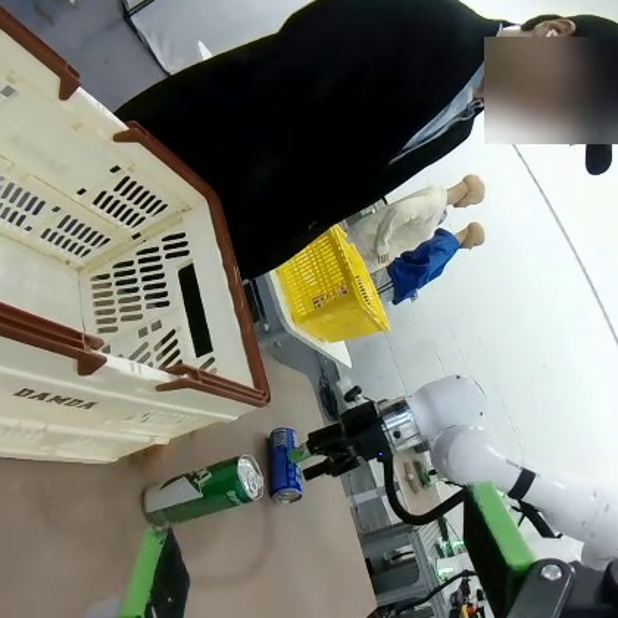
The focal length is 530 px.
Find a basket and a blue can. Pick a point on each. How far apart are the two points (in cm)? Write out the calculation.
Basket: at (44, 339), depth ≈ 25.1 cm
Blue can: at (286, 467), depth ≈ 90.1 cm
Offset across the image ≈ 23.8 cm
Depth offset = 90.1 - 25.1 = 65.0 cm
Distance = sqrt(offset across the image^2 + depth offset^2) = sqrt(23.8^2 + 65.0^2) = 69.2 cm
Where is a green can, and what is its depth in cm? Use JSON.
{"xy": [203, 492], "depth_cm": 54.9}
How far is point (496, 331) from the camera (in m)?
4.291
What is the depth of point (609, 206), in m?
3.940
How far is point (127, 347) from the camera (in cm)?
56.7
